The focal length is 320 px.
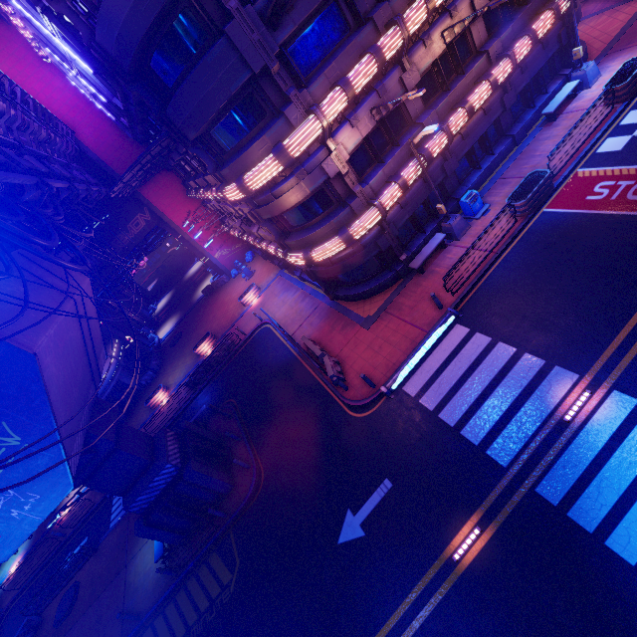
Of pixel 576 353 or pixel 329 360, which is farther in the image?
pixel 329 360

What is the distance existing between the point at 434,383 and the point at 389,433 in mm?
2758

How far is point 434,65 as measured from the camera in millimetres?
15328

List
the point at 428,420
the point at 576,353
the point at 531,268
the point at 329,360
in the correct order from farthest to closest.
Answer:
the point at 329,360, the point at 531,268, the point at 428,420, the point at 576,353

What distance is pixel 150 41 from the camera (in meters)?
11.4

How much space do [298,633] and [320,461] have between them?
561cm

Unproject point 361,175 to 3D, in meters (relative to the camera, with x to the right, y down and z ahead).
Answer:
(2.14, -7.05, 15.71)

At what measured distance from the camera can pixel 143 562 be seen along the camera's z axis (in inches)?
688

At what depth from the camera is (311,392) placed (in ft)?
57.4

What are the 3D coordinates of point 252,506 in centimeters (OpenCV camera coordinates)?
(-319, 903, 1534)

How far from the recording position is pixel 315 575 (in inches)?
456

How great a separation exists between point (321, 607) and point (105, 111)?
116 ft

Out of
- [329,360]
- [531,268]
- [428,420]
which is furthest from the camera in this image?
[329,360]

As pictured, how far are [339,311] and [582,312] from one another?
11825mm

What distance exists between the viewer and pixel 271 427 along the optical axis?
58.5 ft

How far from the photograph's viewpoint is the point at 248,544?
14.2 metres

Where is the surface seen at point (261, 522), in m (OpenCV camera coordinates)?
(-2.60, 9.24, 14.46)

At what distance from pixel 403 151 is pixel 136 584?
2614cm

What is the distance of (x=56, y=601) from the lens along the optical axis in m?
20.5

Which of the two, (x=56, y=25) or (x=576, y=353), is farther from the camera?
(x=56, y=25)

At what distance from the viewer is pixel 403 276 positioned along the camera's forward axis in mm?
17891

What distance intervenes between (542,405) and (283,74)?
14937 millimetres

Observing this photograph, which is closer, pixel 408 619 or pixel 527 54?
pixel 408 619
